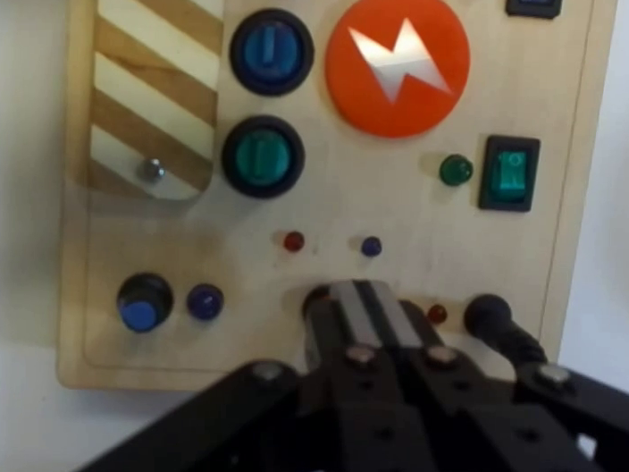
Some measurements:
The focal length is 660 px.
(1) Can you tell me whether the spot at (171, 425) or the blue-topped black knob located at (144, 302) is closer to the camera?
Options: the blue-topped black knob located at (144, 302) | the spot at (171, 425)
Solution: the spot at (171, 425)
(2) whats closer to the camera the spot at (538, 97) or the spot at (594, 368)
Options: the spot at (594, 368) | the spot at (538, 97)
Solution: the spot at (538, 97)
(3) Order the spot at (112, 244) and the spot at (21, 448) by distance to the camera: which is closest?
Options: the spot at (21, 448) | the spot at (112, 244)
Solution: the spot at (112, 244)
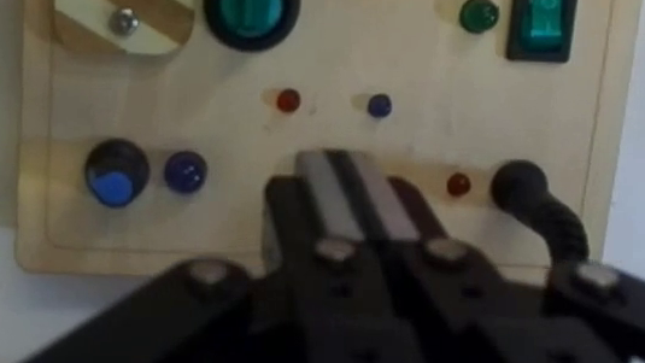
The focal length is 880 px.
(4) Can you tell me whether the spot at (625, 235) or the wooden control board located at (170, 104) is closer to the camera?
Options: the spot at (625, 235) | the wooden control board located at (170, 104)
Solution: the wooden control board located at (170, 104)
